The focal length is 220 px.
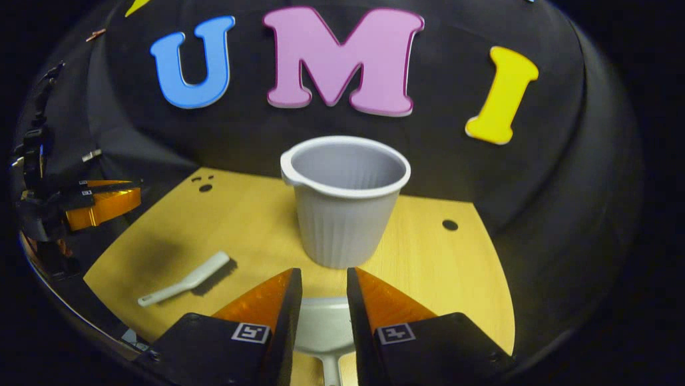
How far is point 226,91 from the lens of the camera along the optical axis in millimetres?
440

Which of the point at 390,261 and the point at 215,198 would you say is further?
the point at 215,198

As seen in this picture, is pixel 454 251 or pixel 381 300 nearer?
pixel 381 300

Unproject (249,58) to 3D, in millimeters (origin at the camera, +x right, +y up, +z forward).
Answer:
(-215, 362, 375)

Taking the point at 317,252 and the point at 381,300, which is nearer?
the point at 381,300

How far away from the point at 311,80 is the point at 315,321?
0.55m

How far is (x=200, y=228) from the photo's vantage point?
473 mm

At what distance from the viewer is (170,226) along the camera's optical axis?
458mm

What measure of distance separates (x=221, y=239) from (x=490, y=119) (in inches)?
29.33

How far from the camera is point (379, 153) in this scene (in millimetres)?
409

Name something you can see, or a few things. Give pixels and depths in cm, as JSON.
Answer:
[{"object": "table", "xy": [438, 268], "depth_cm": 42.1}, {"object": "broom", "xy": [187, 279], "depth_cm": 29.0}, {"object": "dustpan", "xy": [323, 335], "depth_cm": 28.2}, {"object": "garbage bin", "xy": [343, 202], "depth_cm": 27.4}]

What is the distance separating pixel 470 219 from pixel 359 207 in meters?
0.47

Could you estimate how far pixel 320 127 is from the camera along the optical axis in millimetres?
505

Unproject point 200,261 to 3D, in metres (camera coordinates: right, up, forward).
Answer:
(-0.320, -0.186, 0.384)

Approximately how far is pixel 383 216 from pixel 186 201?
61.9 cm

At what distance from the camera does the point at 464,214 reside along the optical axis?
58.4 centimetres

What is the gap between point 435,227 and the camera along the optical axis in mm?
535

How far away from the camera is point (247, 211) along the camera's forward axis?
55.4 centimetres
